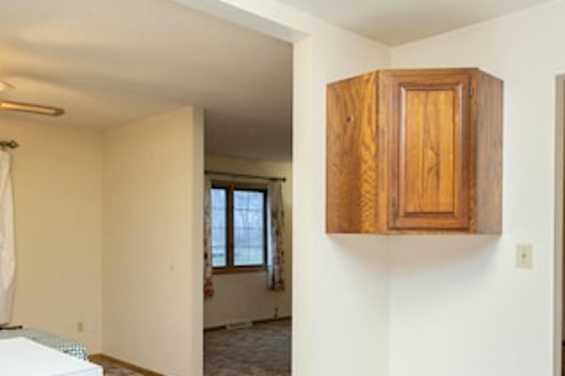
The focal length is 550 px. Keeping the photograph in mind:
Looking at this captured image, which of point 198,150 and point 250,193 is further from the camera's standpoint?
point 250,193

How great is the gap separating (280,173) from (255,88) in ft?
13.9

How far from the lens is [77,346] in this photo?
317 cm

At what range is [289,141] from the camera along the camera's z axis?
21.8 ft

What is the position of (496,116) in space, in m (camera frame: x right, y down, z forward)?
(0.96, -0.31, 2.79)

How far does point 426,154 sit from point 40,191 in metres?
3.86

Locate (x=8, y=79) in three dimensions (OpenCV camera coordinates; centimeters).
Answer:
(-189, -75, 369)

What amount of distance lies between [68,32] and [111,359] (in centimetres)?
359

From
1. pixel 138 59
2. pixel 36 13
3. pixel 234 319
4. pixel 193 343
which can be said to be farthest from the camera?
pixel 234 319

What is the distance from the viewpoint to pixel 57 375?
57.3 inches

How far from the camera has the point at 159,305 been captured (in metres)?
4.82

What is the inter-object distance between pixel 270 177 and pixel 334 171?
214 inches

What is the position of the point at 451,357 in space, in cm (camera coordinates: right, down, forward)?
(85, 87, 288)

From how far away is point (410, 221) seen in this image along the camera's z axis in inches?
99.7

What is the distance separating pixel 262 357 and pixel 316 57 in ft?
12.7

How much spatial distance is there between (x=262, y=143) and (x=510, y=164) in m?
4.20

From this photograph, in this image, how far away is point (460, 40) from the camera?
119 inches

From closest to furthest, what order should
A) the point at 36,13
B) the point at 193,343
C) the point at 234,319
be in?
the point at 36,13
the point at 193,343
the point at 234,319

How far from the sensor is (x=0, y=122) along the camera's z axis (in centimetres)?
476

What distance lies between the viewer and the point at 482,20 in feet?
9.67

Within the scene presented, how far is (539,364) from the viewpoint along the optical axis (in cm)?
262

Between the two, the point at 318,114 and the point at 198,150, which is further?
the point at 198,150

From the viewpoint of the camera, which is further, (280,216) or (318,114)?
(280,216)
